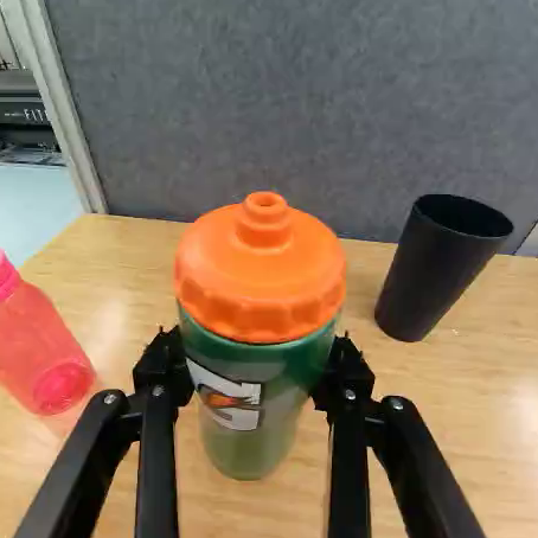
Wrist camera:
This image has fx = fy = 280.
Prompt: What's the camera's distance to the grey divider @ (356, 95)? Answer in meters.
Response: 0.418 m

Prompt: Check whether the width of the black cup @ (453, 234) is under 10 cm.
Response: Yes

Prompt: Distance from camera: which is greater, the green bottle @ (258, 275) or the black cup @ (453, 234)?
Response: The black cup

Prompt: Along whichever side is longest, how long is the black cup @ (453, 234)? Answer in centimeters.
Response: 17.7 cm

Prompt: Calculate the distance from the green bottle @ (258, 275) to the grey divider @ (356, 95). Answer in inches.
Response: 17.5 in

